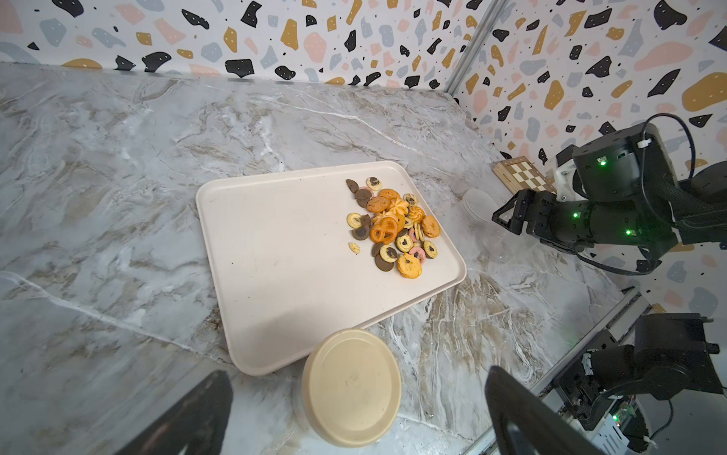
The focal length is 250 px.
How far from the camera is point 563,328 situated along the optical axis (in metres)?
0.46

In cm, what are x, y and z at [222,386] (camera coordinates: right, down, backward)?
(-4.8, 4.9, -9.0)

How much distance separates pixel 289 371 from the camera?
0.29 metres

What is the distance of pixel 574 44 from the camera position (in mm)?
597

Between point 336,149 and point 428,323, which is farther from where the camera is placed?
point 336,149

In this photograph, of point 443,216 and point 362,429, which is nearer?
point 362,429

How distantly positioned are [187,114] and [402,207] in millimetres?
397

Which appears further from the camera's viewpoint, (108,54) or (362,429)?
(108,54)

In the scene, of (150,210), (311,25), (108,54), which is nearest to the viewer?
(150,210)

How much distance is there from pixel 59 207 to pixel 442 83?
3.099 ft

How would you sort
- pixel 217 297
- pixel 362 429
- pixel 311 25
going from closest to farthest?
pixel 362 429, pixel 217 297, pixel 311 25

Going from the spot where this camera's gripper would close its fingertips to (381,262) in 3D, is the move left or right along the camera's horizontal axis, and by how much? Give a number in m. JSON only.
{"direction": "right", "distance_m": 0.035}

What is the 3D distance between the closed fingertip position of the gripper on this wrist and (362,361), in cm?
12.9

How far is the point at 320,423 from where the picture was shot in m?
0.18

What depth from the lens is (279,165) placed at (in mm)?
441

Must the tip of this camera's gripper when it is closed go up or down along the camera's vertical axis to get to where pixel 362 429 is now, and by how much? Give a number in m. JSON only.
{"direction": "down", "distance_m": 0.085}

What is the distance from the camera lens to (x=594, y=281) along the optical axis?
21.78 inches

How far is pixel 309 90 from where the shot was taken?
58.4 cm

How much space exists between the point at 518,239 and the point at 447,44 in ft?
1.87

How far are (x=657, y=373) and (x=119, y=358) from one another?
2.096 feet

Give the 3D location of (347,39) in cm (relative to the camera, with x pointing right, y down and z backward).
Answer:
(-2.9, -44.1, -60.6)

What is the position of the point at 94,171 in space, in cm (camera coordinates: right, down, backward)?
(-35.0, -8.2, -33.7)

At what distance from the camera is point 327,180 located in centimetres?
45.3

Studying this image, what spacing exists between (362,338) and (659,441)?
53.8 centimetres

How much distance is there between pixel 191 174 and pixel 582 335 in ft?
2.32

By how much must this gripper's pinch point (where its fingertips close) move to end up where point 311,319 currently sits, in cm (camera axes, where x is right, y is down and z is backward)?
(-6.0, 4.8, -23.0)

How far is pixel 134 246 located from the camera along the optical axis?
1.005ft
